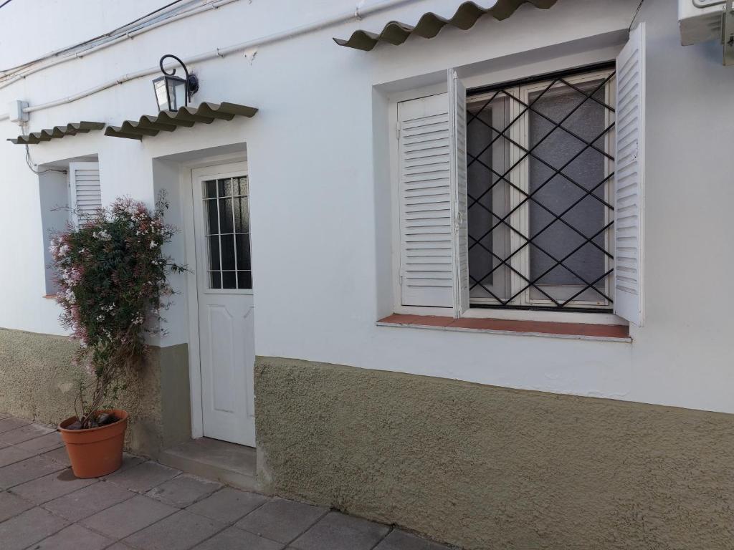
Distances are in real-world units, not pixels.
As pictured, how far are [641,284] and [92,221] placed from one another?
4.24 m

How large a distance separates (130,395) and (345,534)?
103 inches

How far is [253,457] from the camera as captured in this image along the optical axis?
14.0ft

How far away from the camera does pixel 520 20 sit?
276 cm

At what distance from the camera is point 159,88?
13.1 feet

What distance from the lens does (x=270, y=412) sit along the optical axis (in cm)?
384

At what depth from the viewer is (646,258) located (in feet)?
8.20

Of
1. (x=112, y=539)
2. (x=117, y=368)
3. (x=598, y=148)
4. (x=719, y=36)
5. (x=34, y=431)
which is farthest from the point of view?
(x=34, y=431)

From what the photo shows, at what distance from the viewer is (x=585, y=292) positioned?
2.95 meters

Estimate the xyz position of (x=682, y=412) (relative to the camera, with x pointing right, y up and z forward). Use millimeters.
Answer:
(1511, -657, 2428)

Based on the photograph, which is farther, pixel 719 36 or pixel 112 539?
pixel 112 539

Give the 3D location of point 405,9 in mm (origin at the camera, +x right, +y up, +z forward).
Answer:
(236, 1636, 3127)

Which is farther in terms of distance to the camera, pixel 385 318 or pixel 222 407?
pixel 222 407

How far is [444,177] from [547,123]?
27.2 inches

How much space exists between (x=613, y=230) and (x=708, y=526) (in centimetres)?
152

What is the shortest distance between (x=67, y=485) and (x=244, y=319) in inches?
76.9

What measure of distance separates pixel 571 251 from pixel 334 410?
186 cm

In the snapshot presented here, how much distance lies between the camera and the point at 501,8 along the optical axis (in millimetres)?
2607

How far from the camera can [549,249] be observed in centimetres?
307

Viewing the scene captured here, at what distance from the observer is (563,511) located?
273 cm

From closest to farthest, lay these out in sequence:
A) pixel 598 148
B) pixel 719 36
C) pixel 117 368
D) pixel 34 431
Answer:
1. pixel 719 36
2. pixel 598 148
3. pixel 117 368
4. pixel 34 431

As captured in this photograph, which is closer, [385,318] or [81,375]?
[385,318]

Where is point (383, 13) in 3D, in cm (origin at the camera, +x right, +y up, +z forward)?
(11, 165, 320)
